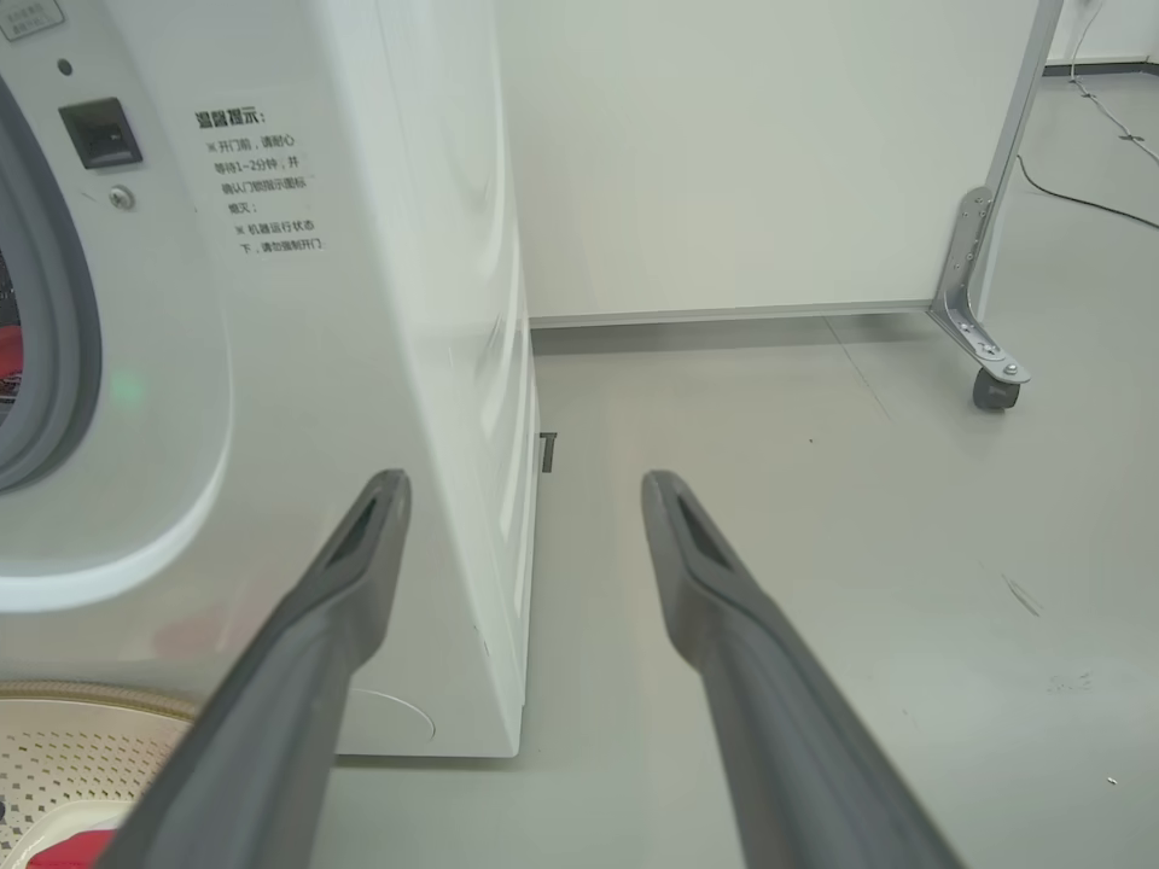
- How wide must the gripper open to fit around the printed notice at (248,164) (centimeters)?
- 3.8 centimetres
